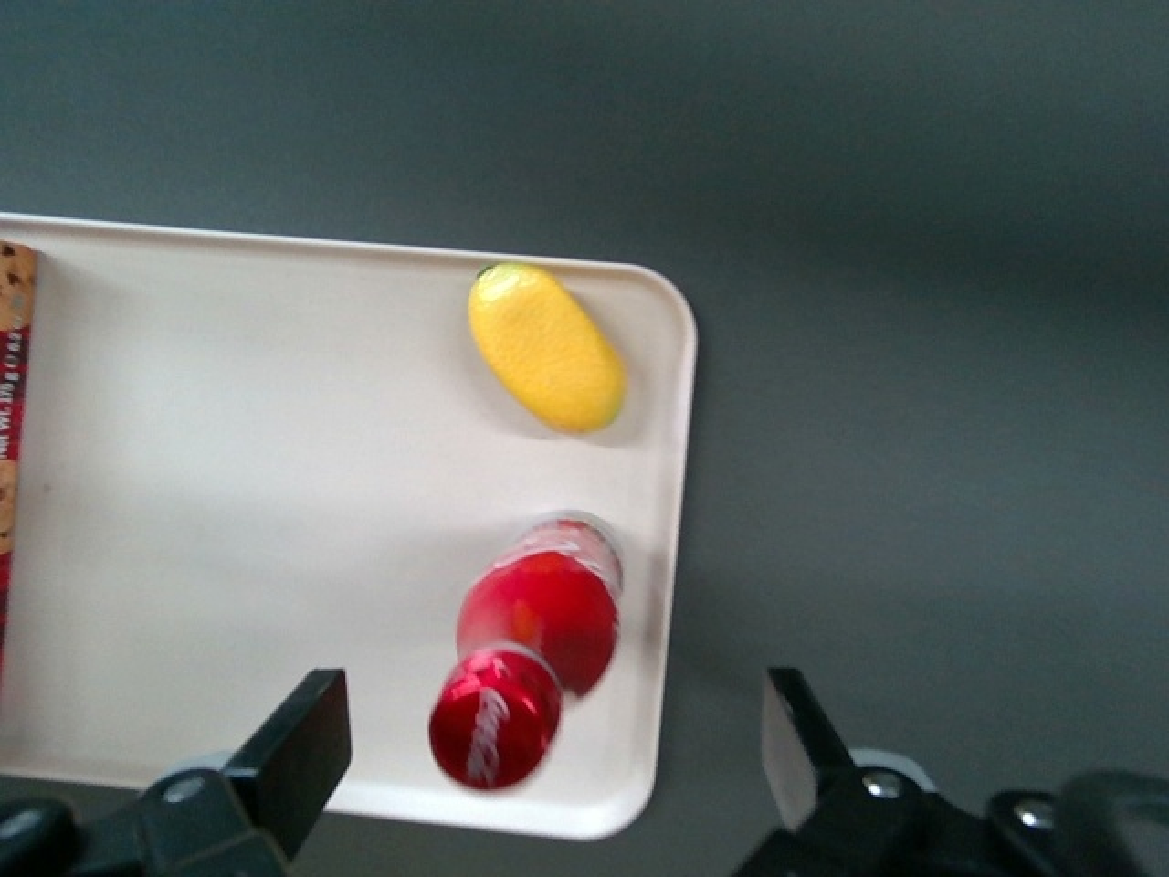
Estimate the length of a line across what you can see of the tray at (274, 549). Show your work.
Physical size ≈ 32.4 cm
Edges: (16, 502), (675, 558)
Size in the image = sqrt((675 - 16)^2 + (558 - 502)^2) = 661 px
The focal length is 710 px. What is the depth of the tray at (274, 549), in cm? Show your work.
Distance = focal length * physical size / size in the image = 710 * 32.4 / 661 = 34.8 cm
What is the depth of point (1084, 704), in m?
0.334
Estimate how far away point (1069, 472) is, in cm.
33.3
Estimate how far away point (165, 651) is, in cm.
34.3
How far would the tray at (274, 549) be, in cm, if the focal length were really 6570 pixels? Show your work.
Distance = focal length * physical size / size in the image = 6570 * 32.4 / 661 = 322.0 cm
